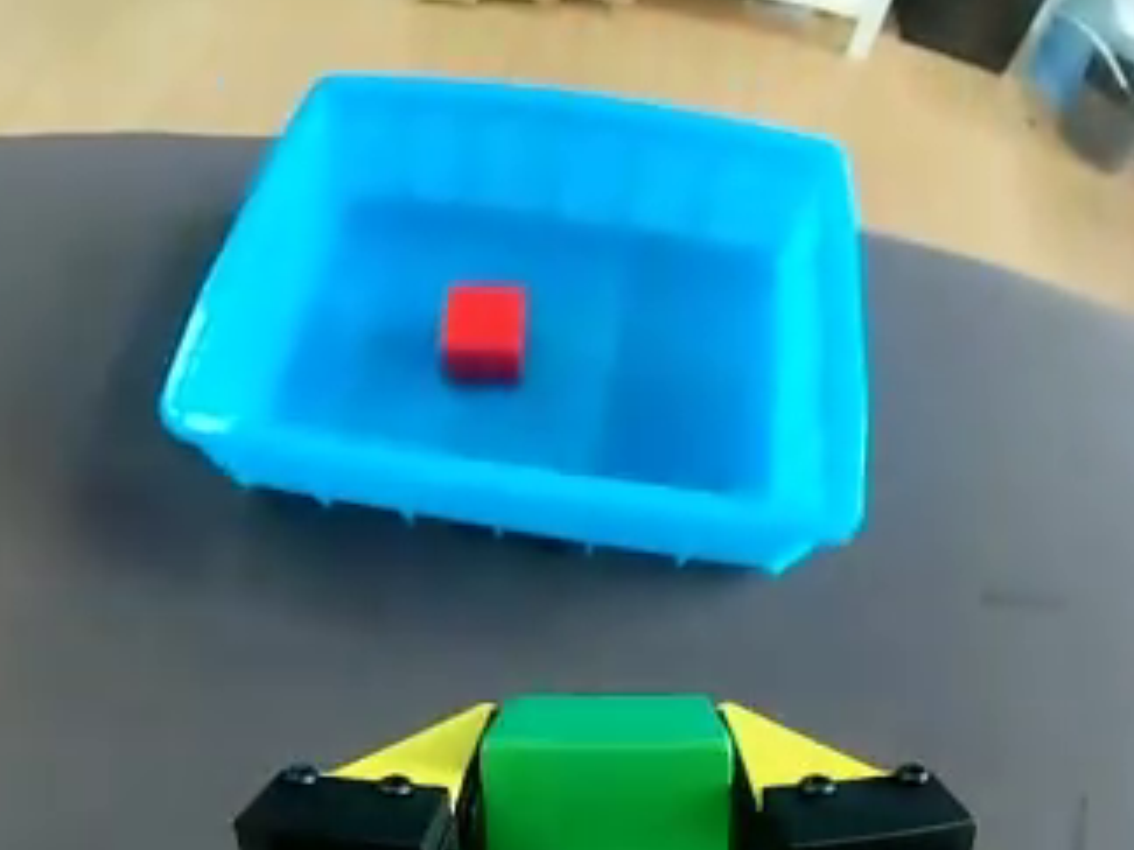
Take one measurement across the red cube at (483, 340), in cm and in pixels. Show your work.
Real span ≈ 3.6 cm
Edges: (483, 285), (483, 379)
Apparent span = 379 − 285 = 94 px
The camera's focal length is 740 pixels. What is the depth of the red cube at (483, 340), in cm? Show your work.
Distance = focal length × real span ÷ apparent span = 740 × 3.6 ÷ 94 = 28.3 cm
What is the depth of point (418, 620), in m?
0.26
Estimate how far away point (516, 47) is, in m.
1.43
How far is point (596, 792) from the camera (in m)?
0.09
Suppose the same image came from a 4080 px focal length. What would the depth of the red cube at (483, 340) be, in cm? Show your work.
Distance = focal length × real span ÷ apparent span = 4080 × 3.6 ÷ 94 = 156.3 cm
